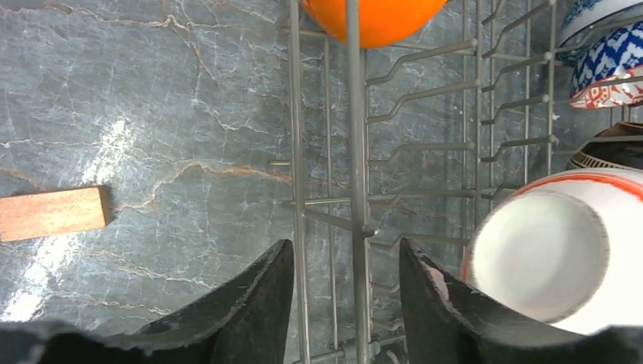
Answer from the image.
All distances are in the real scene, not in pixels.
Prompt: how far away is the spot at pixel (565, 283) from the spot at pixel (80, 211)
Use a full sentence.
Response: The Euclidean distance from the spot at pixel (80, 211) to the spot at pixel (565, 283) measures 24.5 cm.

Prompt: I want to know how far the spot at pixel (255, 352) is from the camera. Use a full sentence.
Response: The distance between the lens and the spot at pixel (255, 352) is 8.8 cm.

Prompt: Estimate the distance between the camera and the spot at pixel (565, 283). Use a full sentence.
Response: The z-distance from the camera to the spot at pixel (565, 283) is 11.3 cm.

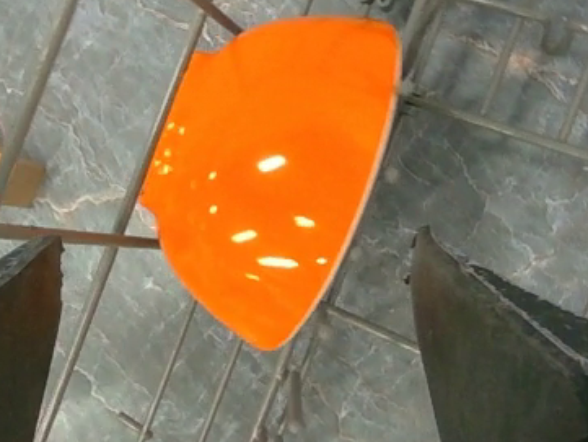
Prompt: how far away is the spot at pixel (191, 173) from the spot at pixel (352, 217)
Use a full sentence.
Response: The Euclidean distance from the spot at pixel (352, 217) to the spot at pixel (191, 173) measures 5.3 cm.

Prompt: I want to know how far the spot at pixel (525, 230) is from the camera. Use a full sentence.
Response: The distance between the lens and the spot at pixel (525, 230) is 29.9 cm.

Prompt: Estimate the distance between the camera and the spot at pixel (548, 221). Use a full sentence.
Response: The z-distance from the camera to the spot at pixel (548, 221) is 29.7 cm.

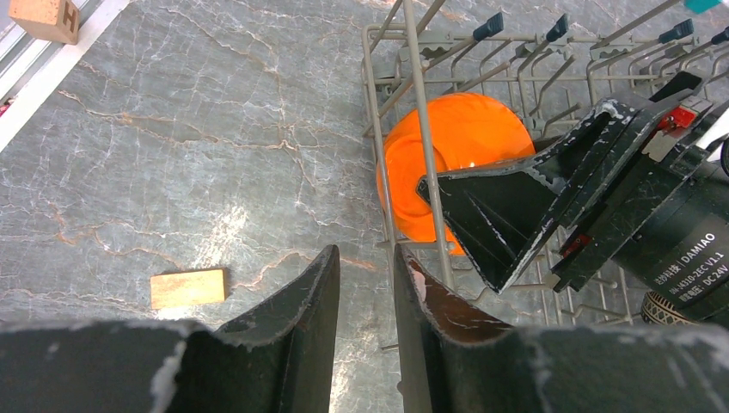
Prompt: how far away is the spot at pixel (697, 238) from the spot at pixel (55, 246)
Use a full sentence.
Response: The Euclidean distance from the spot at pixel (55, 246) to the spot at pixel (697, 238) measures 38.1 cm.

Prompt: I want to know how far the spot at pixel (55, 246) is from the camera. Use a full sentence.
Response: The distance between the lens and the spot at pixel (55, 246) is 27.3 cm.

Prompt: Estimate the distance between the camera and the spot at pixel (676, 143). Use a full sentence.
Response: The z-distance from the camera to the spot at pixel (676, 143) is 12.0 cm.

